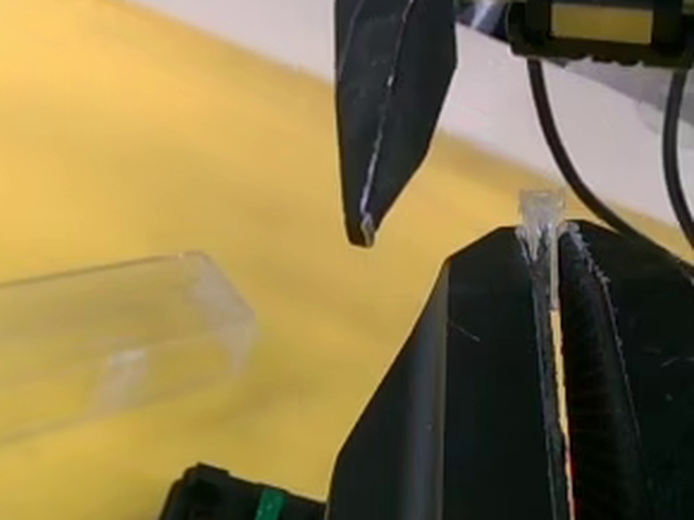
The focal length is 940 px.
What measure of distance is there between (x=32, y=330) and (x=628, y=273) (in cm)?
23.1

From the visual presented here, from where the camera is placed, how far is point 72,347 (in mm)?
280

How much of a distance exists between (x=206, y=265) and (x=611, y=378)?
0.261 meters

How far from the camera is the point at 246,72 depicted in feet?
1.552

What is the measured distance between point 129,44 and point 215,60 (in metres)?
0.041

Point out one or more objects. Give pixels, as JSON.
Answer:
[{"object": "clear cover", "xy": [72, 347]}]

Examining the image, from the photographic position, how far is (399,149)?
5.72 inches

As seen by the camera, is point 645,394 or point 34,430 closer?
point 645,394

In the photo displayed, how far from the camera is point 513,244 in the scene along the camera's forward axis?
3.44 inches

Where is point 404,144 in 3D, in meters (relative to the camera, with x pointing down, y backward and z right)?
(-0.018, -0.146, 0.009)

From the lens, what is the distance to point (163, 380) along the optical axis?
28.2 cm

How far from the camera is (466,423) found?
66 mm

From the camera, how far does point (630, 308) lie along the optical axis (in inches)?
2.92

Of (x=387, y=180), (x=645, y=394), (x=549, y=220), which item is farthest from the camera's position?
(x=387, y=180)

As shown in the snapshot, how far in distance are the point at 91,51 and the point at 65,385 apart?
218 mm

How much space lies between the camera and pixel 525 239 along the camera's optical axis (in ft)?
0.294

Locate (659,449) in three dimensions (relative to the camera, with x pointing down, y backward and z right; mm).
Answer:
(13, -62, 21)

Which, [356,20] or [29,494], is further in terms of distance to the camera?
[29,494]
